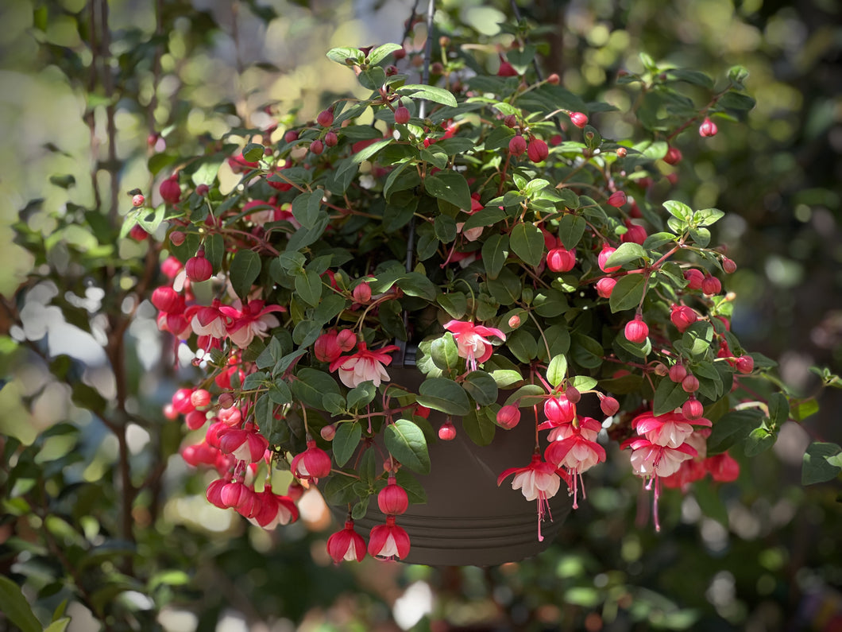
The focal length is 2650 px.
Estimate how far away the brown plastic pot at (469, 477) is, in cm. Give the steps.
Endpoints: (399, 517), (567, 515)
Physical size ≈ 12.2 cm
Size in pixels = sqrt((567 - 399)^2 + (517 - 515)^2) = 168 px
Depth = focal length * physical size / size in pixels = 2650 * 12.2 / 168 = 192.4 cm
